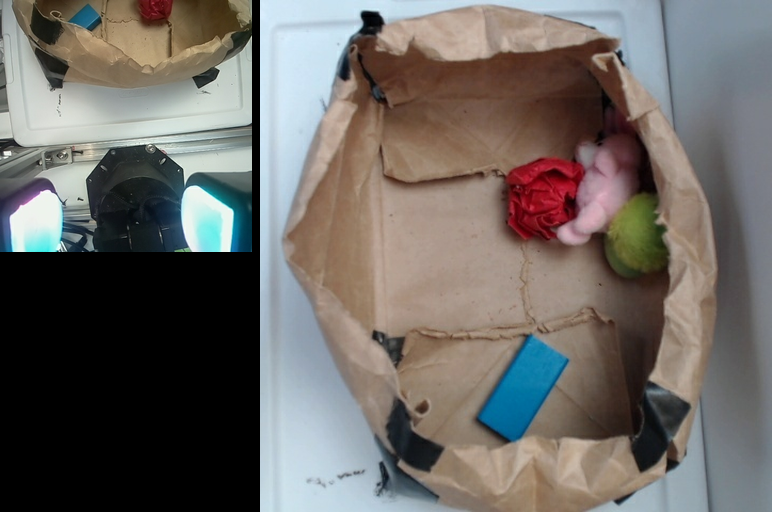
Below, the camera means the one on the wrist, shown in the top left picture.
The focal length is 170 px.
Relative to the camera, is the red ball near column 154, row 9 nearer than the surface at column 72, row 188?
Yes.

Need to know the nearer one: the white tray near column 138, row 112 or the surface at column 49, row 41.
The surface at column 49, row 41.

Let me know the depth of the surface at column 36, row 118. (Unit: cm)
28.3 cm.

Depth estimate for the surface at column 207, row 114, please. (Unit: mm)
293 mm.

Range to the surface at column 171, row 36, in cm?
28.9 cm.

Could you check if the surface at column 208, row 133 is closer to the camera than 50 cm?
Yes.

